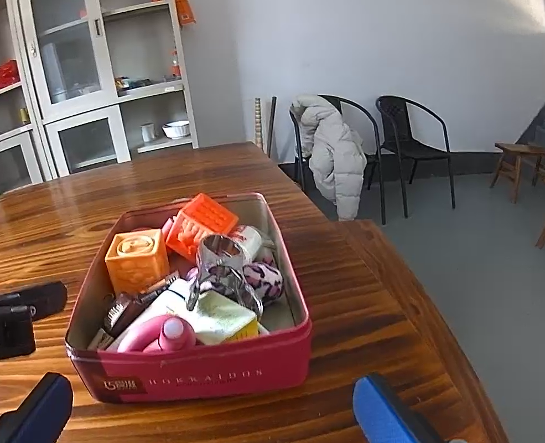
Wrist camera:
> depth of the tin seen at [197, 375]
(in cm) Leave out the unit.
20.5
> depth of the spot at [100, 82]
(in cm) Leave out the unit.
150.1
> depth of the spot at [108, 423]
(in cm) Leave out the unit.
19.5
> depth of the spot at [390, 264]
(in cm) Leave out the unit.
91.6
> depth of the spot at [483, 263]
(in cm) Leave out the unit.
165.5
